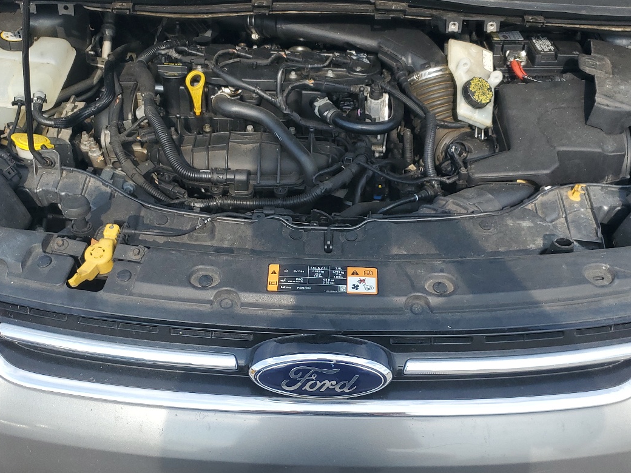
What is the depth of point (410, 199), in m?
1.24
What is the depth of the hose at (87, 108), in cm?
133.0
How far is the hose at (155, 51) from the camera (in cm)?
134.0
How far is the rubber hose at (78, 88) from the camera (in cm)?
140.4
